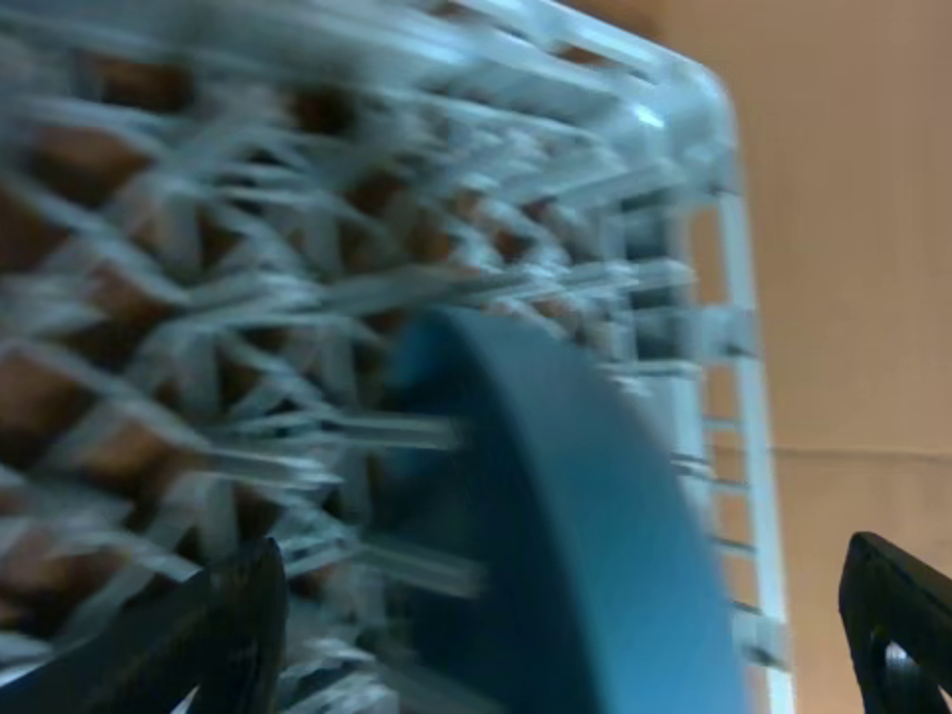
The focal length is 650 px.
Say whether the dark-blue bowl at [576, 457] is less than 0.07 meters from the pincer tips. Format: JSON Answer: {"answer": true}
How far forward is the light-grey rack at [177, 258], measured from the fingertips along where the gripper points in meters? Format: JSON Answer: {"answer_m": 0.154}
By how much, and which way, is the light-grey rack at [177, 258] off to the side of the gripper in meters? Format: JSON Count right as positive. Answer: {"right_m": -0.144}
